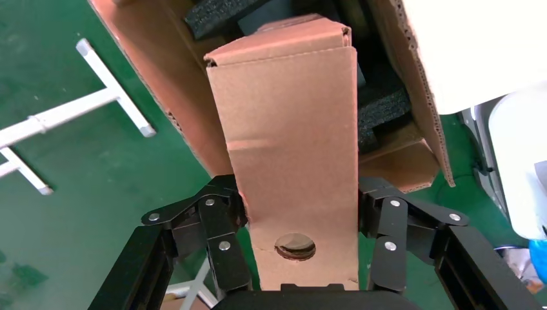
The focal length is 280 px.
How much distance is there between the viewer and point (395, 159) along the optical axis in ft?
1.446

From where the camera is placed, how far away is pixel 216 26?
0.432m

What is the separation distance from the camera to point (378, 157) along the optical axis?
1.534ft

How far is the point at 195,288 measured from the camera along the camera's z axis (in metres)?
1.257

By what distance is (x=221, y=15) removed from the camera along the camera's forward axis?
41.6 cm

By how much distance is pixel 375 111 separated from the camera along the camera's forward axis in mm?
436
